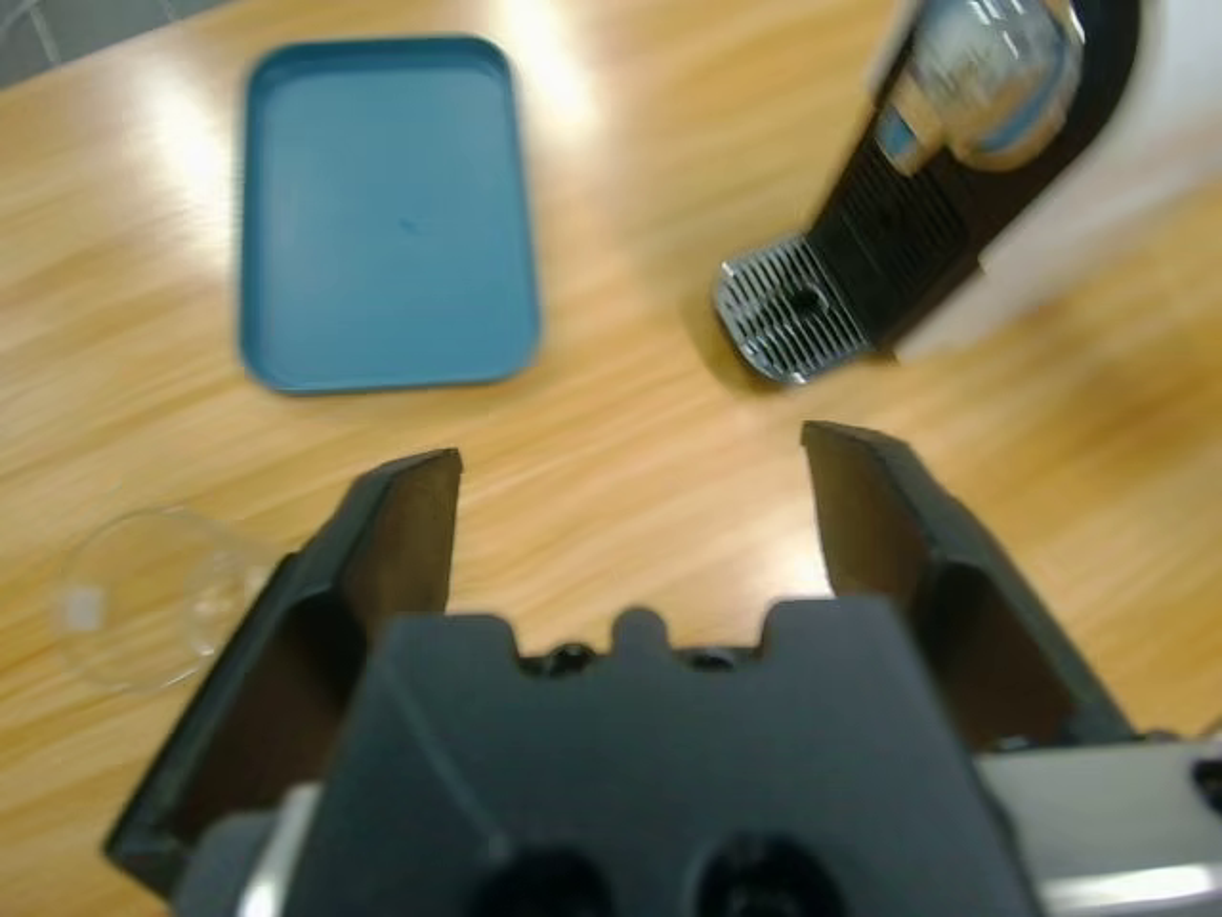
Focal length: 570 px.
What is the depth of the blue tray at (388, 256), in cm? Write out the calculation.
Actual size ~ 16.6 cm
Edge pixels: (242, 222), (526, 206)
Size in pixels = sqrt((526 - 242)**2 + (222 - 206)**2) = 284 px
Depth = focal length * actual size / size in pixels = 570 * 16.6 / 284 = 33.3 cm
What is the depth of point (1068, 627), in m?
0.323
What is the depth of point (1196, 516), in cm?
34.3
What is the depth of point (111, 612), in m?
0.287
